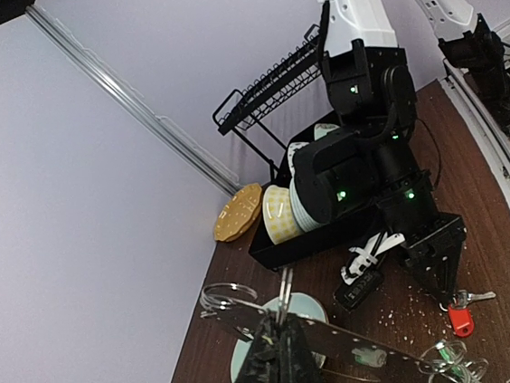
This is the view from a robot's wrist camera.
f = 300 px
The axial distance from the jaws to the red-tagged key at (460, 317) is 11.6 centimetres.
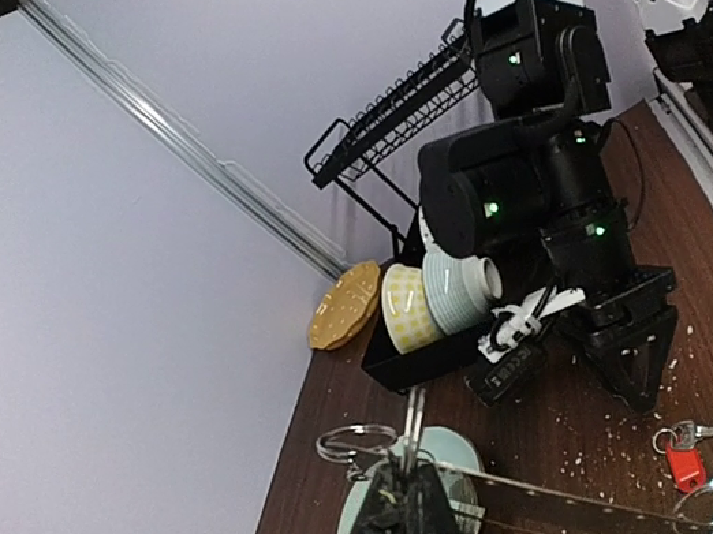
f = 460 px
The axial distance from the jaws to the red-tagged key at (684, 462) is 11.4 centimetres.
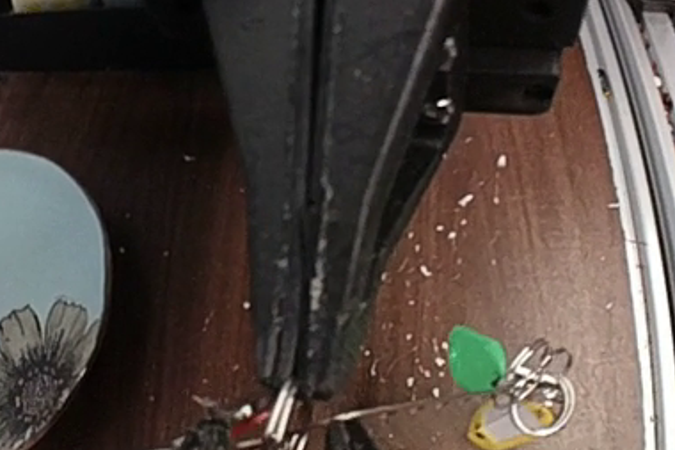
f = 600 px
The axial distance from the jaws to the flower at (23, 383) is 12.8 centimetres.
